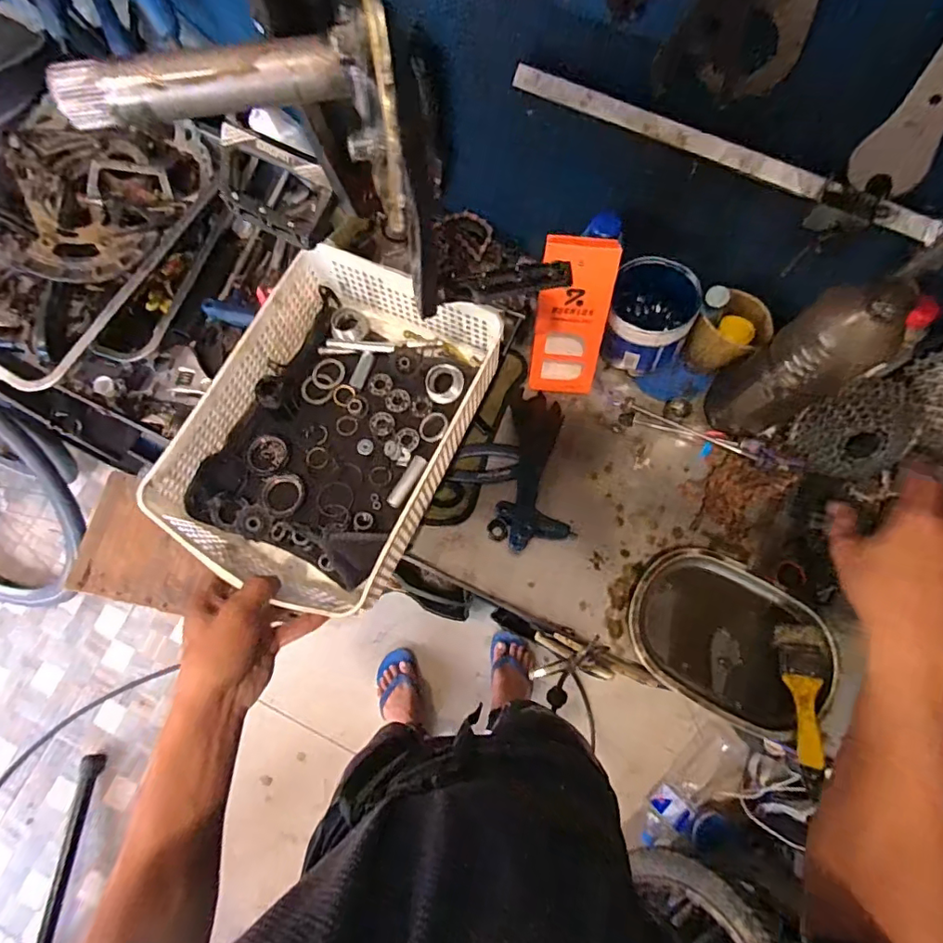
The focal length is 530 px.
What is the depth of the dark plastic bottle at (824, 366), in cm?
52.6
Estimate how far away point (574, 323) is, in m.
0.58
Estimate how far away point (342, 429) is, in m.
0.51
